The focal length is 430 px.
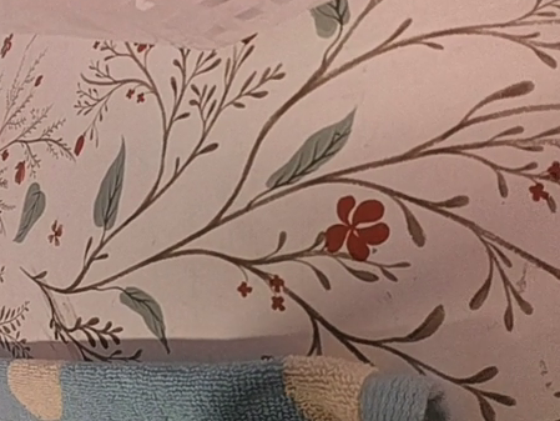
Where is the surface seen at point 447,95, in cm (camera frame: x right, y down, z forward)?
(3.9, -2.7, 9.3)

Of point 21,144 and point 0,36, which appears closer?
point 21,144

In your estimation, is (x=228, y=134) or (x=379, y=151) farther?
(x=228, y=134)

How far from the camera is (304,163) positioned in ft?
0.356

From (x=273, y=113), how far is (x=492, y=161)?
58mm

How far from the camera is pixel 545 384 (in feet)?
0.244

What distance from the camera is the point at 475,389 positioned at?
0.082 meters

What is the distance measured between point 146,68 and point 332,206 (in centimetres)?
8.7

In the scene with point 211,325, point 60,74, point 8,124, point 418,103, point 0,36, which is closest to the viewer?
point 418,103

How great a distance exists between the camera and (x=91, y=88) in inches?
6.20

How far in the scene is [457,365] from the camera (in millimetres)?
85

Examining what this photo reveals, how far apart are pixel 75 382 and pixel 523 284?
14.1 centimetres

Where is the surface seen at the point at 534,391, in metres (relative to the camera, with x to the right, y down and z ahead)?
(0.056, 0.038, 0.075)

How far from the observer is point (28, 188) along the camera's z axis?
174mm

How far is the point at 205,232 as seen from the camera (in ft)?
0.397

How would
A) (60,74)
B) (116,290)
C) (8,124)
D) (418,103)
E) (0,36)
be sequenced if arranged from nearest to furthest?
1. (418,103)
2. (116,290)
3. (60,74)
4. (8,124)
5. (0,36)

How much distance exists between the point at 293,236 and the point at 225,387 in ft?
0.141

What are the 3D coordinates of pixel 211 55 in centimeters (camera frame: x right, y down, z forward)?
(-2.1, -4.9, 12.8)

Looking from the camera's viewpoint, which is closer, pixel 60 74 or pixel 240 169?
pixel 240 169

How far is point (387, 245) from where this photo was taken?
96 mm

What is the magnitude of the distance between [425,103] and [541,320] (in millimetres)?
56

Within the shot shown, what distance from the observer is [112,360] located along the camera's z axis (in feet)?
0.443

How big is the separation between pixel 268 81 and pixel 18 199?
141 mm
